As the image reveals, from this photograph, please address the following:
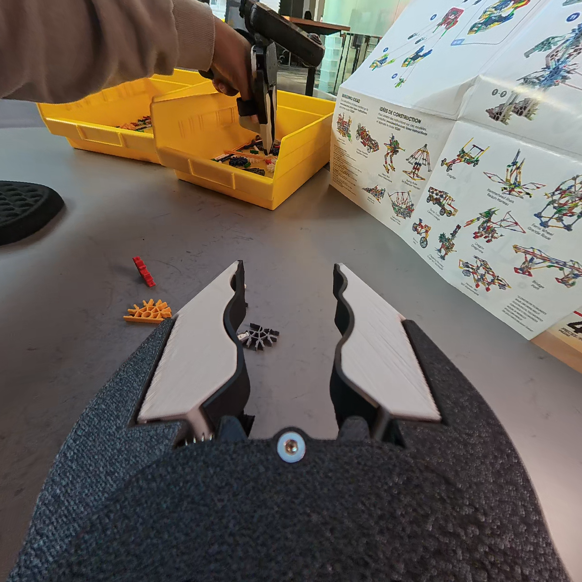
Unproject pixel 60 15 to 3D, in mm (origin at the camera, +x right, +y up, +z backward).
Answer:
(-232, 277, -246)

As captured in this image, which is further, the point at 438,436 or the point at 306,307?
the point at 306,307

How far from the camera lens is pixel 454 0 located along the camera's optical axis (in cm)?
27.3

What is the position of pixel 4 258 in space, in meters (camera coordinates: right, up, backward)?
(-0.300, 0.034, -0.255)

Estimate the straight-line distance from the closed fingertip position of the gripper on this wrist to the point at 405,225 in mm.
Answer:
260

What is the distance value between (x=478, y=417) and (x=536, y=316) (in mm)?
255

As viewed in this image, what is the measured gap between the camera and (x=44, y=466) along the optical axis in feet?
0.479

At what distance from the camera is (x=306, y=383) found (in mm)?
196

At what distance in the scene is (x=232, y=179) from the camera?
0.344 meters

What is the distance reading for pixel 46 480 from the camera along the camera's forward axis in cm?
14.0

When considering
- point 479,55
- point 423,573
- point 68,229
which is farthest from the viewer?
point 68,229

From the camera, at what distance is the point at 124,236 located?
0.299 meters

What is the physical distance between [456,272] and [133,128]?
685mm

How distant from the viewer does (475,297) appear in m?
0.275

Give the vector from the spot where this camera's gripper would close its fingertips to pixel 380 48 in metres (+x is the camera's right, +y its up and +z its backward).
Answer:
(0.122, 0.316, -0.180)

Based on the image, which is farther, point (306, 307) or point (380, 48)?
point (380, 48)

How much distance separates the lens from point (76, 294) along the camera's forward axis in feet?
0.765

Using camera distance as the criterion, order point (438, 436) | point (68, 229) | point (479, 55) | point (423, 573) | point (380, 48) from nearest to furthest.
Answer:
point (423, 573)
point (438, 436)
point (479, 55)
point (68, 229)
point (380, 48)

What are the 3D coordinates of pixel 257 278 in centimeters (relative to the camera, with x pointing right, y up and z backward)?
(-3.8, 1.4, -27.2)

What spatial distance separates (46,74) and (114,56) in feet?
0.240

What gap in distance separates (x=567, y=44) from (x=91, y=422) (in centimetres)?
36.7

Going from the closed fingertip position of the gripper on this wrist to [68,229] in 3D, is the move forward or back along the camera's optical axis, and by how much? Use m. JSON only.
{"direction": "forward", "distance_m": 0.144}

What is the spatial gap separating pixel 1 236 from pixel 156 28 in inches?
11.82

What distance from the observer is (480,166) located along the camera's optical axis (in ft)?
0.784

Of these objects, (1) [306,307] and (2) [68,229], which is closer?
(1) [306,307]

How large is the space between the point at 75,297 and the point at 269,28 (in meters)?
0.432

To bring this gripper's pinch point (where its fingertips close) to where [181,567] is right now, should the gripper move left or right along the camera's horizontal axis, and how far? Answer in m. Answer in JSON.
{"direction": "left", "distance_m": 0.017}
